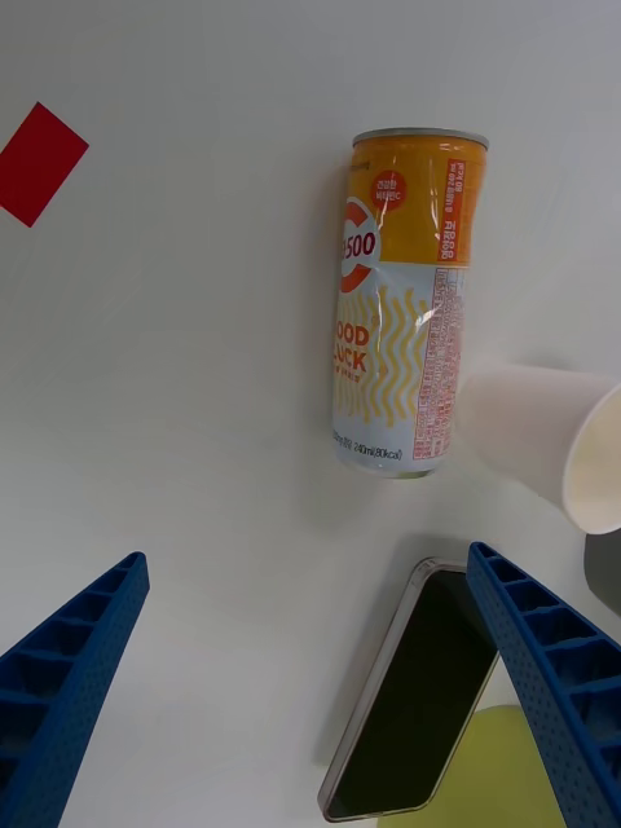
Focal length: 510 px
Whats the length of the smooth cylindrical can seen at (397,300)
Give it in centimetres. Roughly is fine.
approx. 13 cm

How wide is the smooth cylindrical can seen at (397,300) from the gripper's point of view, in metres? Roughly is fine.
approx. 0.05 m

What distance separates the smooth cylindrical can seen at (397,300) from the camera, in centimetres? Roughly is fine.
approx. 19 cm

